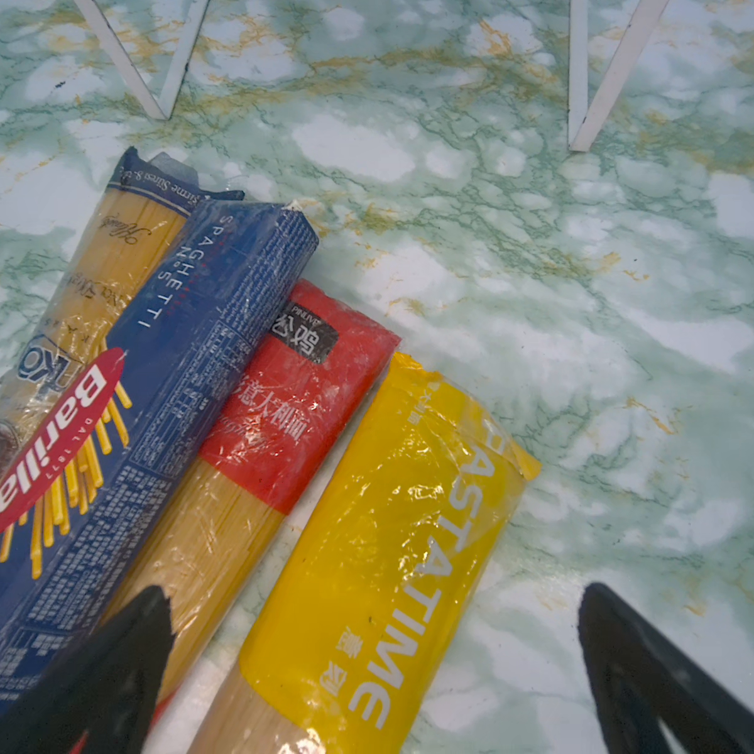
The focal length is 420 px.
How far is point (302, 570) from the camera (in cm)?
18.4
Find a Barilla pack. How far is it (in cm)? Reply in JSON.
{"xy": [14, 595], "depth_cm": 14.8}
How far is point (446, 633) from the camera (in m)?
0.180
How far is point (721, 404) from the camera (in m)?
0.221
